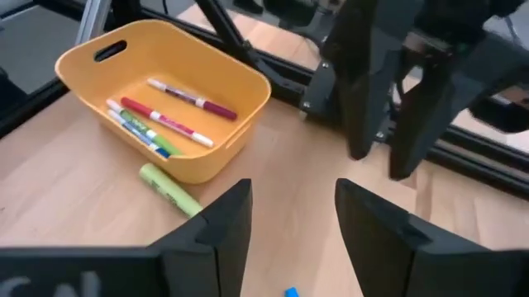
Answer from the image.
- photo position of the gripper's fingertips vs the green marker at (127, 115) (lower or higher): Lower
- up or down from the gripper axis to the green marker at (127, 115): Down
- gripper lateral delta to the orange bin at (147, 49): 16.8 centimeters left
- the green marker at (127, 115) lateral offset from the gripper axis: 18.2 centimeters left
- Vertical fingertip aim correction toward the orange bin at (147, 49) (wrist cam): Up
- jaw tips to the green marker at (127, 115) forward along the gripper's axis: 22.9 centimeters
